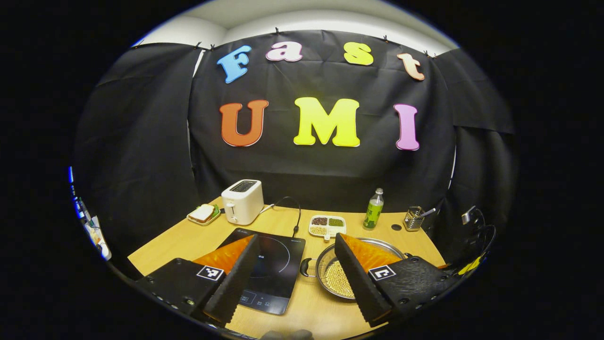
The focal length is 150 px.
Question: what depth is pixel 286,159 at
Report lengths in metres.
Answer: Its depth is about 0.783m.

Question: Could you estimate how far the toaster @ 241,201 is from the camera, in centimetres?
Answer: Roughly 54.5cm from the viewpoint.

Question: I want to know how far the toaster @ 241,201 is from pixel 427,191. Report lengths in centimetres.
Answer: About 104.0cm.

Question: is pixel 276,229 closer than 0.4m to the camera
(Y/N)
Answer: N

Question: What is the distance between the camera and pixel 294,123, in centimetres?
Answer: Roughly 74.3cm from the viewpoint.

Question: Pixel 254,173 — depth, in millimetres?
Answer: It's 814mm away.

